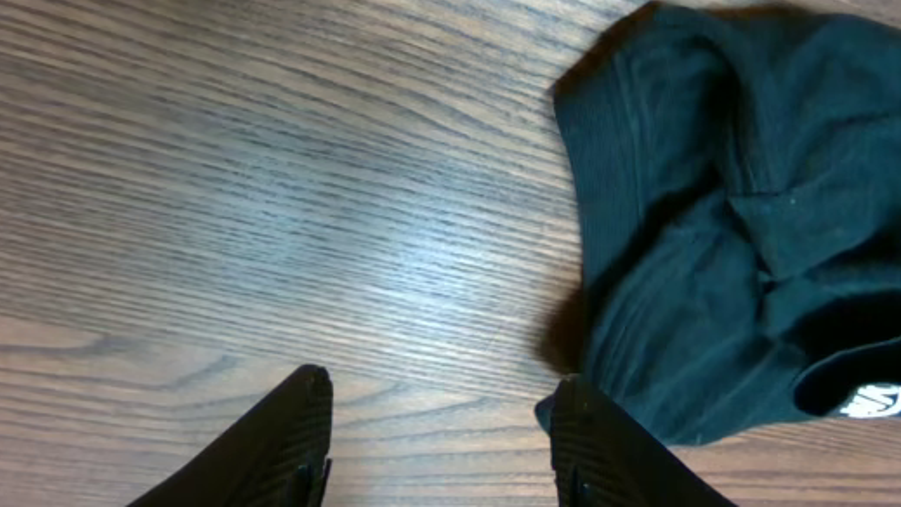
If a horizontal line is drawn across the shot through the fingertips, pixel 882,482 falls below it.
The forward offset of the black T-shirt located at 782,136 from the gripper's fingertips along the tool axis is 0.06 meters.
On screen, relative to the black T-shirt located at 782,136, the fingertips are lower.
